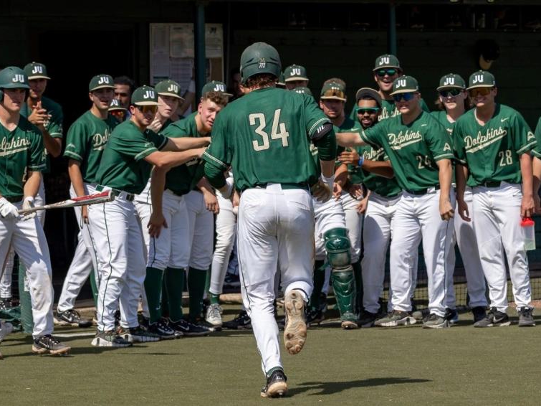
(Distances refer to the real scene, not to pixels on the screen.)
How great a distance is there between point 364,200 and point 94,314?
9.31 ft

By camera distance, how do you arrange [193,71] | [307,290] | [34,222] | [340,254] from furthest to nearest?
1. [193,71]
2. [340,254]
3. [34,222]
4. [307,290]

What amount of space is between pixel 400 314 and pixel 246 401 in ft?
25.0

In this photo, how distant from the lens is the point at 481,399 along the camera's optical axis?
505 inches

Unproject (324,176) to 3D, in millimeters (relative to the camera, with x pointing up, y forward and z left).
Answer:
(156, 14116, -312)

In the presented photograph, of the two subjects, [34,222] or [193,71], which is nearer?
[34,222]

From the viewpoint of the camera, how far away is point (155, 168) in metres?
18.1

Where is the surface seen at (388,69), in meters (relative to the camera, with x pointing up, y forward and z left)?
(1.21, 21.96, -1.06)

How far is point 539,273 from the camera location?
26.6m

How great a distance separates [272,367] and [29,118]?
6570 millimetres

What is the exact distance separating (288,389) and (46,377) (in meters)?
1.79

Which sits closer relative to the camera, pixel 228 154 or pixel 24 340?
pixel 228 154

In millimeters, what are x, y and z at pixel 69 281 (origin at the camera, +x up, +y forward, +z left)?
(-678, 21025, 1734)

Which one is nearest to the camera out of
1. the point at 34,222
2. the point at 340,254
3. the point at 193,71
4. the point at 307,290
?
the point at 307,290

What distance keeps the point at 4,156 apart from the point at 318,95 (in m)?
12.5

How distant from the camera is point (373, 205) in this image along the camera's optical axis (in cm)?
2100

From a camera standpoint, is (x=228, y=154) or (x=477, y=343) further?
(x=477, y=343)

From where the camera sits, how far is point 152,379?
48.1 feet

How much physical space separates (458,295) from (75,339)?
260 inches

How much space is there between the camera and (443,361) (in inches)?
625

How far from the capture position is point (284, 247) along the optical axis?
1373 cm

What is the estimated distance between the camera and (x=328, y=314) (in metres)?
22.6

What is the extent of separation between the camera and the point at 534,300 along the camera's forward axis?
24.3 metres
